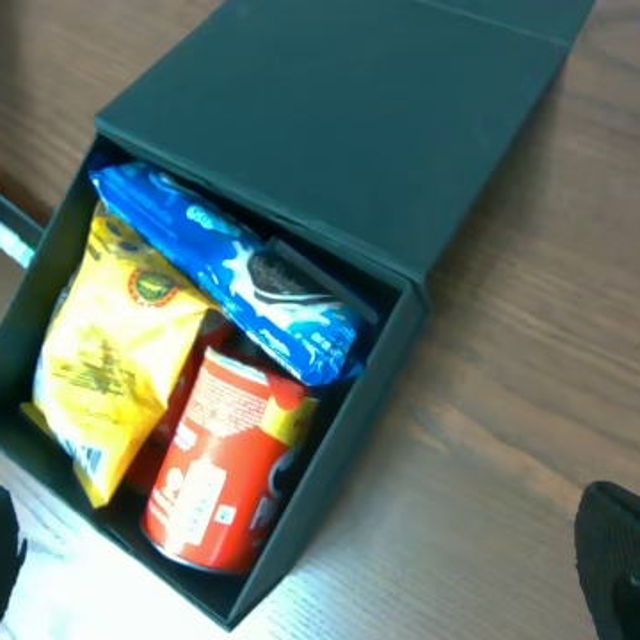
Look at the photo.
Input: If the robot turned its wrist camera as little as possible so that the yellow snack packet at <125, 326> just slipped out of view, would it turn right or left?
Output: Right.
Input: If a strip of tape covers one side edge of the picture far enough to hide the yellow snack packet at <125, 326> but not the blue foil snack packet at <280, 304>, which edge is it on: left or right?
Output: Left.
